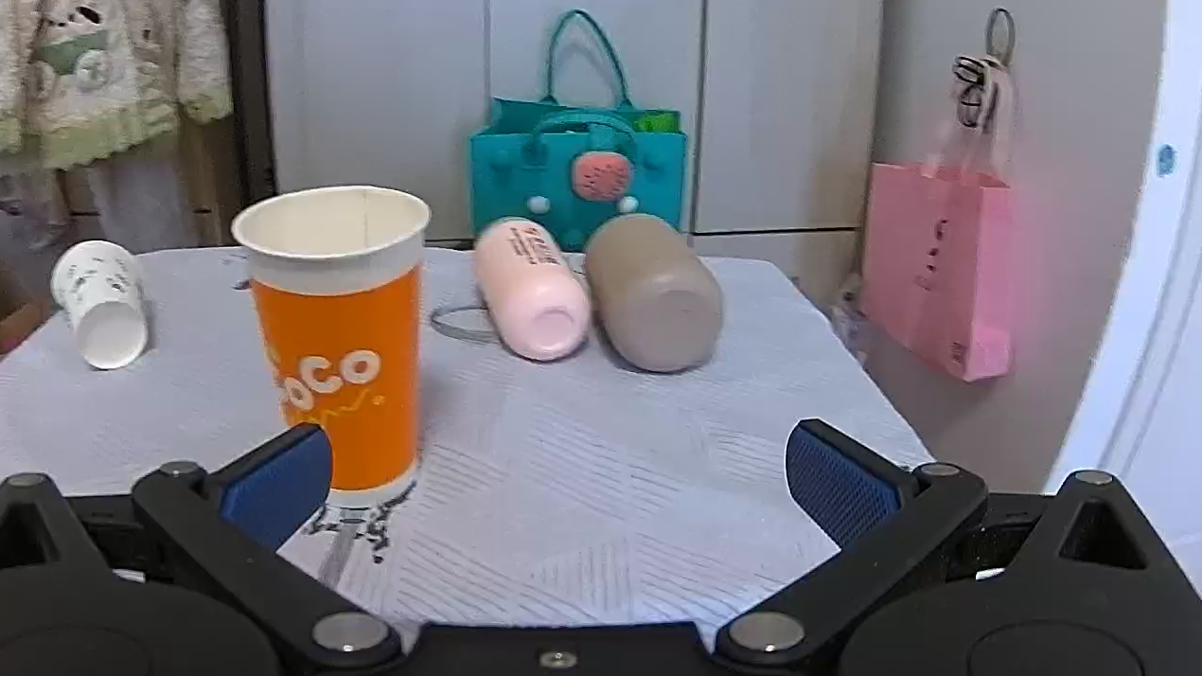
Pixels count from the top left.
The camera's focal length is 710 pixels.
Were this image turned on its side counterclockwise, would the beige bottle at (659, 303) be shown above or below the orange cup?
(A) above (B) below
(A)

Pushing it away from the image centre, which direction does the orange cup go: left or right?
(A) right (B) left
(B)

Were the two exactly the same model, which would appear tinier in this gripper's view, the orange cup or the pink bottle at (538, 303)?
(A) the pink bottle (B) the orange cup
(A)

